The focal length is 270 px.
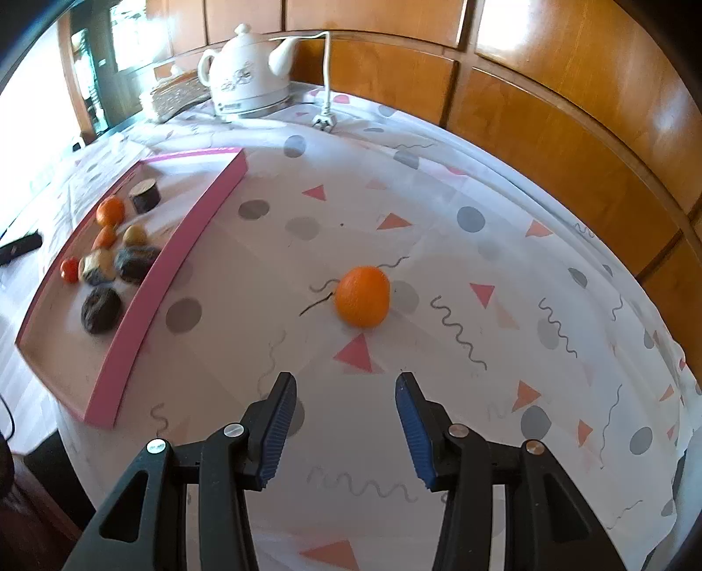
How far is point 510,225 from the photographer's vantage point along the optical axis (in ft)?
0.778

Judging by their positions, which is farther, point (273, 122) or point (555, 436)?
point (273, 122)

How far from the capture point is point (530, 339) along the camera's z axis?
19.5cm

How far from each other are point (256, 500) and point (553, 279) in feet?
1.044

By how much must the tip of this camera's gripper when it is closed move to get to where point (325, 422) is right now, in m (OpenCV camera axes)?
(-0.013, 0.035, 0.026)

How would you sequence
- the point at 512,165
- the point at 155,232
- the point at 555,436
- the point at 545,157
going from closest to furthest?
the point at 555,436, the point at 155,232, the point at 545,157, the point at 512,165

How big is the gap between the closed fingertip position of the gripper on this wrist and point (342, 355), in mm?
50

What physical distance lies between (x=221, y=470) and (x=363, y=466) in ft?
0.362

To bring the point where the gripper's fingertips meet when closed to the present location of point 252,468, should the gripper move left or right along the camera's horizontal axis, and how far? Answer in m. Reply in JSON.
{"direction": "left", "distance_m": 0.028}

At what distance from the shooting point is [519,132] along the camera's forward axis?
0.252m

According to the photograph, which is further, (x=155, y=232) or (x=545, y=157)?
(x=545, y=157)

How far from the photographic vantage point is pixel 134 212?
0.237 m

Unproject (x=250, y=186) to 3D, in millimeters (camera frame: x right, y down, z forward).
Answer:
(-102, -129, 258)

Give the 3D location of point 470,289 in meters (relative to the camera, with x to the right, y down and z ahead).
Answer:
(0.109, -0.015, 0.216)

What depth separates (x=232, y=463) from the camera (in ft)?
0.204

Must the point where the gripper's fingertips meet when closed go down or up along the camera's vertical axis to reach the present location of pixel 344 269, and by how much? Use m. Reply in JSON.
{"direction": "up", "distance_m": 0.066}

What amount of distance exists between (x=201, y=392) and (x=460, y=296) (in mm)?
210

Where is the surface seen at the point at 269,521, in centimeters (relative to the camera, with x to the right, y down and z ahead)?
(-4.5, 12.7, 11.8)

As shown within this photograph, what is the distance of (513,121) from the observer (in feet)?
0.810

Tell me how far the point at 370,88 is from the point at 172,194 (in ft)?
1.170

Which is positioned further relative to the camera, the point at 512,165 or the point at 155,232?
the point at 512,165

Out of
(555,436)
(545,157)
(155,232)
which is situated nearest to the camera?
(555,436)

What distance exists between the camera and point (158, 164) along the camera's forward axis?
268 mm

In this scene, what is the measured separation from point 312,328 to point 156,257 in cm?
14.1

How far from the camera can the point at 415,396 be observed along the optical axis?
95 millimetres

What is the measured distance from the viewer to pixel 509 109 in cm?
23.7

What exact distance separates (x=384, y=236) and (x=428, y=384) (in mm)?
134
